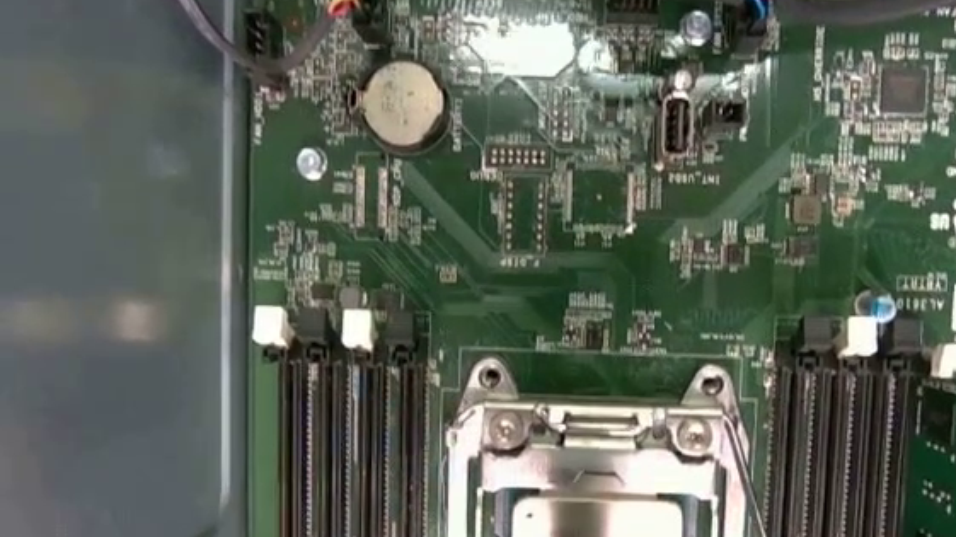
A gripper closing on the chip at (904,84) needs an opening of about 1.2 centimeters.
